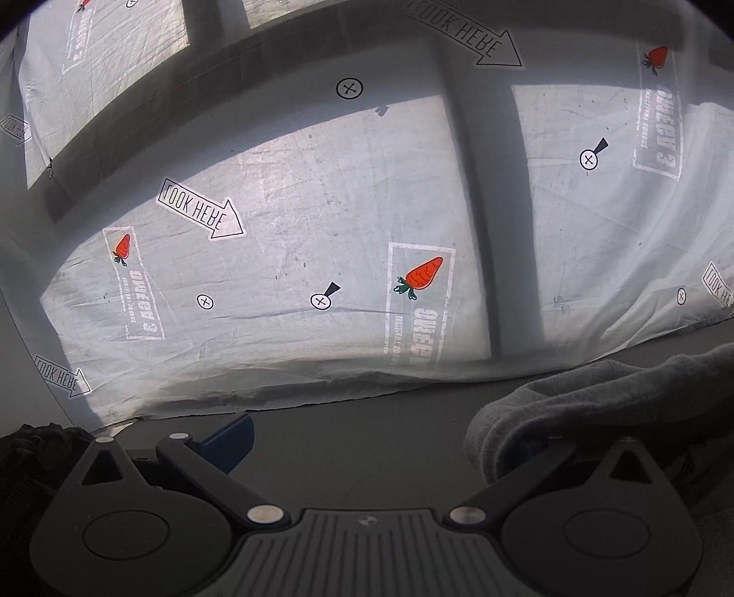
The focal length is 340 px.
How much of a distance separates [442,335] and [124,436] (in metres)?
0.614

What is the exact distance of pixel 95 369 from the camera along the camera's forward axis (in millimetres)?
518

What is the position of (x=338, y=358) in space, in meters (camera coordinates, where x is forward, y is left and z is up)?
(0.507, 0.041, -0.034)

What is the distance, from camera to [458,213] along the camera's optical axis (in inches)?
14.41

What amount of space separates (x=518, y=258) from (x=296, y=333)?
0.322m

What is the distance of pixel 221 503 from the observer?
0.064 m

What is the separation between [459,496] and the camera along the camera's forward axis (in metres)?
0.289

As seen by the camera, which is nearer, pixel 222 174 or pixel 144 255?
pixel 222 174

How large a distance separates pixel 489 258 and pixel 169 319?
49.8 centimetres

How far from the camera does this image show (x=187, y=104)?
1.062 feet

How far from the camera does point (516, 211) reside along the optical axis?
1.162 ft

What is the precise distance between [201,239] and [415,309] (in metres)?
0.312

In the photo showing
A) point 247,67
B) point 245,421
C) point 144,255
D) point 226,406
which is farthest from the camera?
point 226,406

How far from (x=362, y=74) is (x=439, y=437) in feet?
1.365

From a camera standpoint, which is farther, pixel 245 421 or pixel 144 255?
pixel 144 255

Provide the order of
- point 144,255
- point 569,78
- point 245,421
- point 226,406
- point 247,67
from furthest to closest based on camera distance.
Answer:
point 226,406
point 144,255
point 247,67
point 569,78
point 245,421

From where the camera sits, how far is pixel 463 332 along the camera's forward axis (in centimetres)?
44.2

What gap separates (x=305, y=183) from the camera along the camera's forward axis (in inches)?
14.72

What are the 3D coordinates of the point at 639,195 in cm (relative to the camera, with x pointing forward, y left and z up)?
(31.2, -35.6, 18.1)

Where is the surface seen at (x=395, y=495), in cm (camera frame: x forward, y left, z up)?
(31.0, -2.9, -15.7)

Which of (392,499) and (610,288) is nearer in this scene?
(392,499)

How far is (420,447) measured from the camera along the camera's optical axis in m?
0.361

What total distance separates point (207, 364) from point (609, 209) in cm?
65.8
